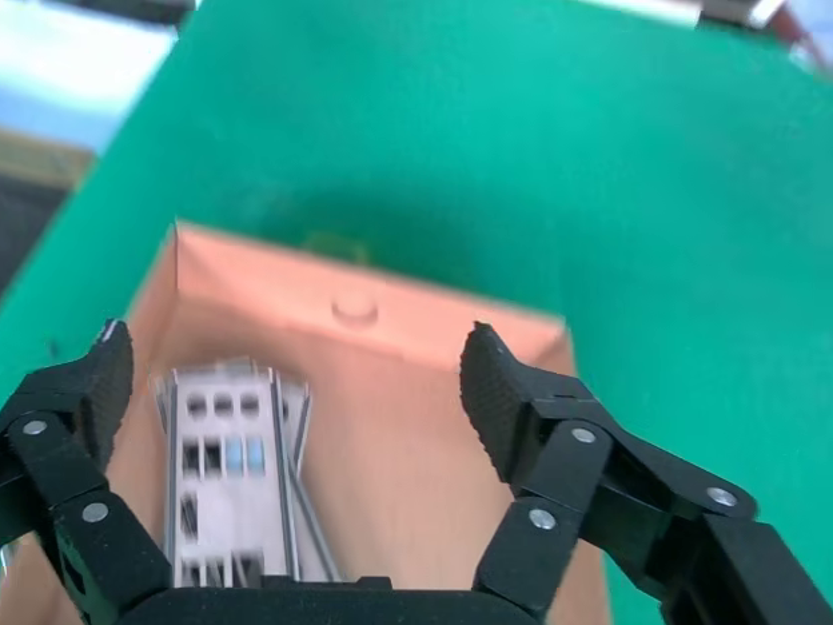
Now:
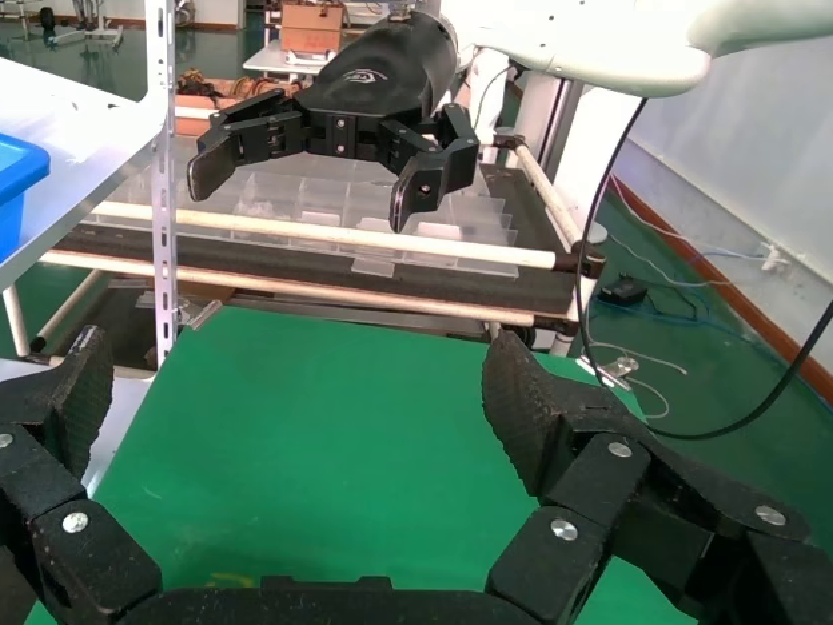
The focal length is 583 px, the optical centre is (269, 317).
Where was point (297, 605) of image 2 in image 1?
on the gripper
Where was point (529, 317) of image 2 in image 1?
[696, 16]
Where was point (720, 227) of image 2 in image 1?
out of view
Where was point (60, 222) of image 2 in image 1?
out of view
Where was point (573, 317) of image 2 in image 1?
[761, 19]
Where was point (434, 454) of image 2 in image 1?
[612, 134]
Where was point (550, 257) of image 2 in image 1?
out of view
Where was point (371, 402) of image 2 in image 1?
[517, 59]
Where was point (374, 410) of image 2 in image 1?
[522, 69]
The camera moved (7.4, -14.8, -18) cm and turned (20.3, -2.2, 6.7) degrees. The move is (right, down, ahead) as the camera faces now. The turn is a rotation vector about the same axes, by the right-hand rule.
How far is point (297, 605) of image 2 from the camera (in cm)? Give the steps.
In image 1: it moves with the camera, so can't triangulate
Depth ≈ 7.1 cm
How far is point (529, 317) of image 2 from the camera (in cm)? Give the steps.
In image 1: (696, 16)
Lens distortion: small
Corrected for the turn = (696, 16) rotated by (-20.3, 2.2, -6.7) degrees = (654, 198)
Parallax in x = 654 − 529 = 125 px
Pixels from centre = 654 − 269 = 385 px
Depth = (focal length × move right − pixels from centre × move ahead) ÷ parallax = (583 × 7.4 − 385 × (-18)) ÷ 125 = (4314.2 − (-6930)) ÷ 125 = 11244.2 ÷ 125 = 90.0 cm
